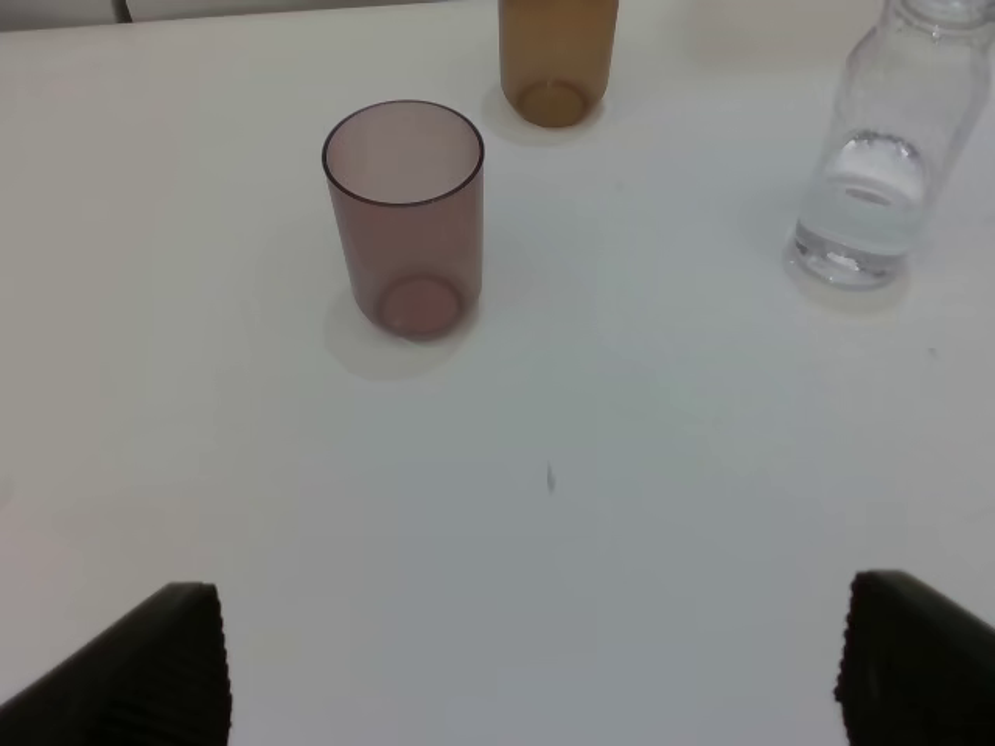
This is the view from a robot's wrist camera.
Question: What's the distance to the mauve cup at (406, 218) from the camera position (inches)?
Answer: 14.8 inches.

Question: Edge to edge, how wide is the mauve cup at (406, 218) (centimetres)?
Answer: 6.1 centimetres.

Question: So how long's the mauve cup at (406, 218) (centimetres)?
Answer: 10.4 centimetres.

